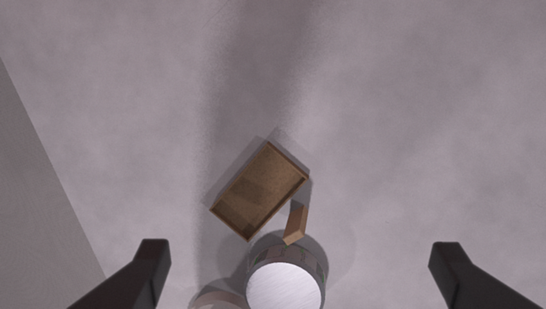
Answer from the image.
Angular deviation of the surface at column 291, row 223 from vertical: 0°
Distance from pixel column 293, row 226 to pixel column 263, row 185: 6.1 centimeters
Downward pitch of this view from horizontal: 72°
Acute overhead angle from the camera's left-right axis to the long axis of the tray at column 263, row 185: 50°
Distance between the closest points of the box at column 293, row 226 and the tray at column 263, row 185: 1.2 centimeters
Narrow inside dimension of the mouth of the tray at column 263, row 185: 5.1 centimeters
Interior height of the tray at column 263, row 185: 0.9 centimeters
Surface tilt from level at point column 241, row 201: 0°
